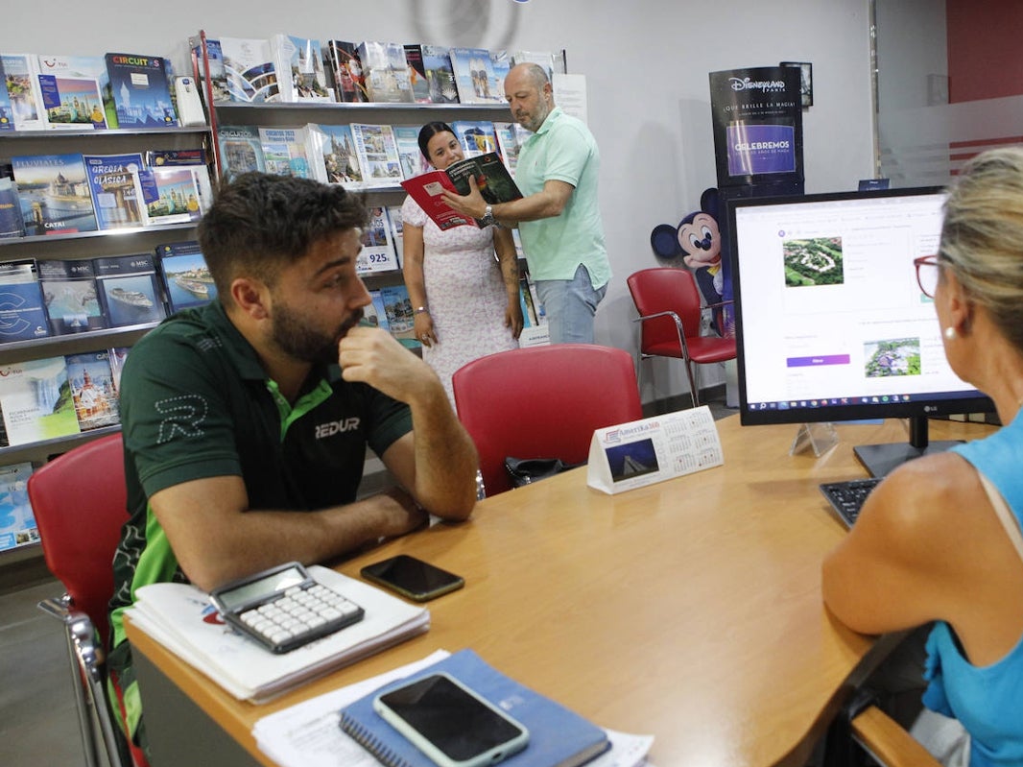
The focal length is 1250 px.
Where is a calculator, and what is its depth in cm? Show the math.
Position in the image: (283, 607)
Edges: (212, 600), (363, 614)
Size in the image = sqrt((363 - 212)^2 + (614 - 600)^2) = 152 px
True size: about 17.1 cm
Depth = focal length * true size / size in the image = 1250 * 17.1 / 152 = 140.6 cm
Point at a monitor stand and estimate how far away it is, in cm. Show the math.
Position in the image: (902, 449)
Edges: (860, 462), (962, 440)
Size in the image = sqrt((962 - 860)^2 + (462 - 440)^2) = 104 px
True size: about 15.2 cm
Depth = focal length * true size / size in the image = 1250 * 15.2 / 104 = 182.7 cm
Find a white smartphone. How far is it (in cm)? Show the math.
Position in the image: (451, 724)
Edges: (380, 695), (518, 751)
Size in the image = sqrt((518 - 380)^2 + (751 - 695)^2) = 149 px
True size: about 14.1 cm
Depth = focal length * true size / size in the image = 1250 * 14.1 / 149 = 118.3 cm
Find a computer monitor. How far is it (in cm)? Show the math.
Position in the image: (842, 315)
Edges: (791, 197), (904, 460)
Size in the image = sqrt((904 - 791)^2 + (460 - 197)^2) = 286 px
True size: about 40.2 cm
Depth = focal length * true size / size in the image = 1250 * 40.2 / 286 = 175.7 cm
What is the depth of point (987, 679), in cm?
120.8
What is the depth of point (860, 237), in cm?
175.3
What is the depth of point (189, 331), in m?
1.69
